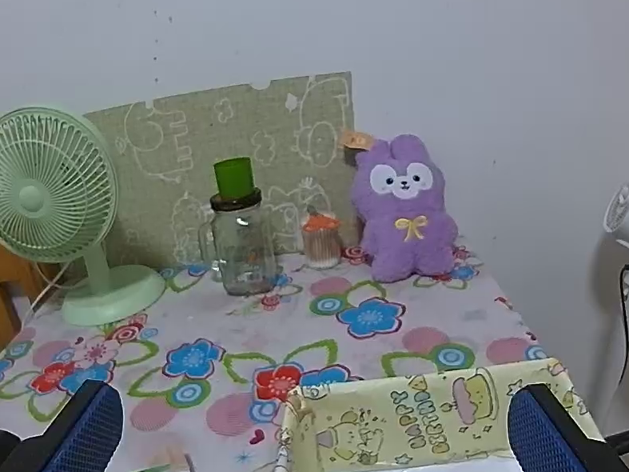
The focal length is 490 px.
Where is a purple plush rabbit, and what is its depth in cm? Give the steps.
Pixel: (408, 234)
Opposite edges: (362, 217), (443, 200)
Apparent size = √((443 − 362)² + (217 − 200)²) = 83 px
True size ≈ 12.0 cm
Depth = focal length × true size / apparent size = 490 × 12.0 / 83 = 70.8 cm
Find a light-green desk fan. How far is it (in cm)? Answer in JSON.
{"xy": [45, 187], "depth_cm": 54.2}
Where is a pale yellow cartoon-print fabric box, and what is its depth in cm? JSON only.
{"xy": [444, 418], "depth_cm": 33.2}
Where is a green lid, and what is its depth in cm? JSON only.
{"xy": [236, 183], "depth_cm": 65.1}
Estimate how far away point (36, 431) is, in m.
0.447
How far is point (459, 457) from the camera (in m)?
0.342
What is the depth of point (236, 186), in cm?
65.2
